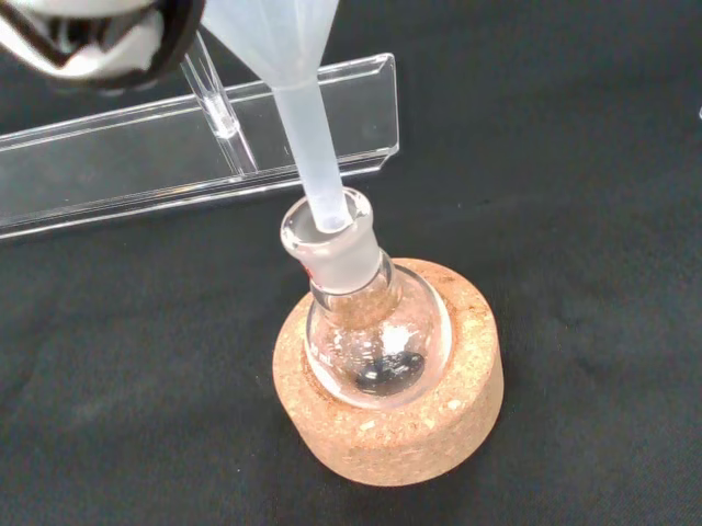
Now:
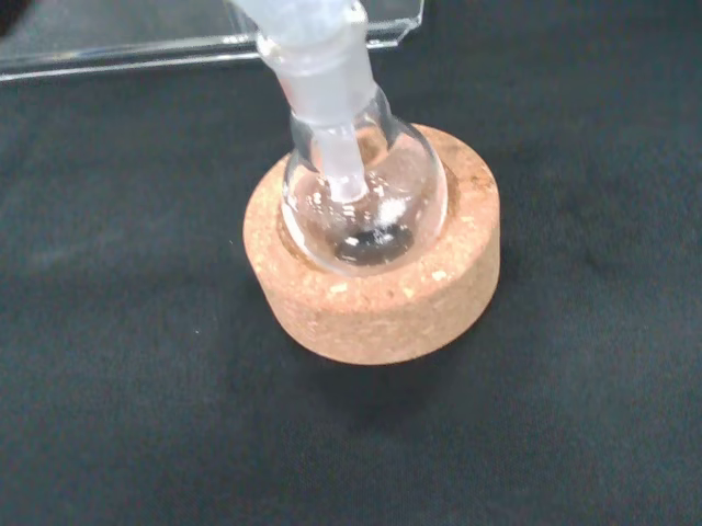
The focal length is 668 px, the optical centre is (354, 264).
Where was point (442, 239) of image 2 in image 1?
[451, 368]
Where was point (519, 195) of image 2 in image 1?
[509, 306]
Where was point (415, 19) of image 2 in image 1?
[393, 147]
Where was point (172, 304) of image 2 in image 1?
[211, 444]
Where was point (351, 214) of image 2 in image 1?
[369, 357]
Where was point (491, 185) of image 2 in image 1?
[487, 312]
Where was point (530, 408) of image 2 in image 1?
[550, 512]
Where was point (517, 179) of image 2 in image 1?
[505, 290]
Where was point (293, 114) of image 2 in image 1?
[314, 285]
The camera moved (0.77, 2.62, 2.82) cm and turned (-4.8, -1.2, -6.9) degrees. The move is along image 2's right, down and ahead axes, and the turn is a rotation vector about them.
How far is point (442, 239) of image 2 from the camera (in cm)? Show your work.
In image 1: (451, 368)
Lens distortion: small
Corrected for the turn = (451, 368) rotated by (4.8, 1.2, 6.9) degrees = (454, 323)
Parallax in y = 323 - 239 = 84 px
Pixels from centre = 323 - 264 = 59 px
Depth = (focal length · move down - pixels from centre · move ahead) / parallax = (668 · 2.62 - 59 · 2.82) / 84 = (1750.16 - 166.38) / 84 = 1583.78 / 84 = 18.9 cm
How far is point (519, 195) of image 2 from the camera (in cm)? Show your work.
In image 1: (509, 306)
Lens distortion: small
Corrected for the turn = (509, 306) rotated by (4.8, 1.2, 6.9) degrees = (520, 269)
Parallax in y = 269 - 195 = 74 px
Pixels from centre = 269 - 264 = 5 px
Depth = (focal length · move down - pixels from centre · move ahead) / parallax = (668 · 2.62 - 5 · 2.82) / 74 = (1750.16 - 14.1) / 74 = 1736.06 / 74 = 23.5 cm
